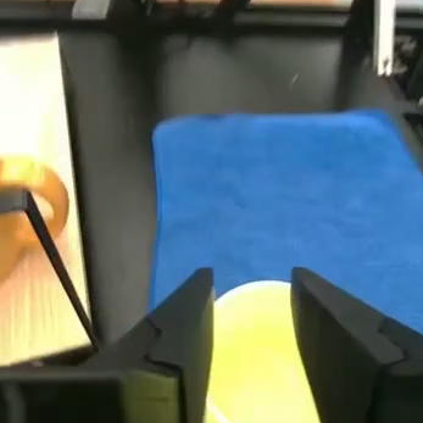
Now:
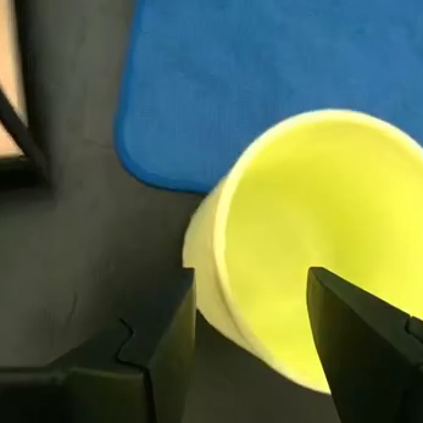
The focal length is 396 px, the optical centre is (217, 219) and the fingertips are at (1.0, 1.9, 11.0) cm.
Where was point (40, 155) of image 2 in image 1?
[98, 341]
